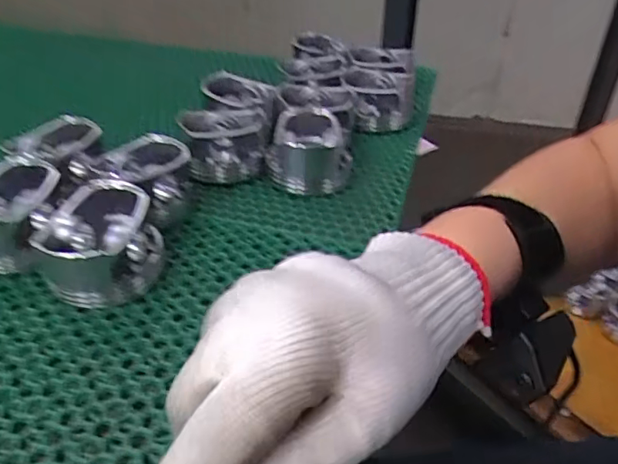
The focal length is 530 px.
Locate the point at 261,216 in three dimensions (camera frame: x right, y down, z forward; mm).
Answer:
(-39, -13, 441)

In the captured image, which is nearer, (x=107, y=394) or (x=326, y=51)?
(x=107, y=394)

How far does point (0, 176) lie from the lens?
0.384 metres

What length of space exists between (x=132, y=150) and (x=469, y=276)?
0.310 metres

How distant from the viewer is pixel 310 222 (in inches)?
17.10

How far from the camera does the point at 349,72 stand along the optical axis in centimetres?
58.6

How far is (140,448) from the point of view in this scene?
0.270 m

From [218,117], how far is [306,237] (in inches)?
6.19

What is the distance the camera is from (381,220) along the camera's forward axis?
43.8cm

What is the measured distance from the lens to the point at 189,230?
1.366ft

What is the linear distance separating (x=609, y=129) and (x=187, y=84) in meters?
0.643

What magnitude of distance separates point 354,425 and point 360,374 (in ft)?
0.052

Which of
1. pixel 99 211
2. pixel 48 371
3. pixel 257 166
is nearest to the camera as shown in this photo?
pixel 48 371

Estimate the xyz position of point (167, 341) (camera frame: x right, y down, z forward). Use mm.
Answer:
(-86, 67, 326)

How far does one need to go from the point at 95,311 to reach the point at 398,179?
0.945 feet

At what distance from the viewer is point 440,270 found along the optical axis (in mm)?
215

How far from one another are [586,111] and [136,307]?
1260 mm

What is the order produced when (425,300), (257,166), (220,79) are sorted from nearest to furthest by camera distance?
(425,300) → (257,166) → (220,79)

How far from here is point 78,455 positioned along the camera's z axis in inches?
10.49

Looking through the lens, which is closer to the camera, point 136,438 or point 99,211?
point 136,438

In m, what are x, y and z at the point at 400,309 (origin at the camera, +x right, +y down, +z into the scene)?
(0.032, 0.027, 0.185)

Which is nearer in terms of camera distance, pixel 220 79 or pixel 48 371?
pixel 48 371

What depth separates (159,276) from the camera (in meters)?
0.369
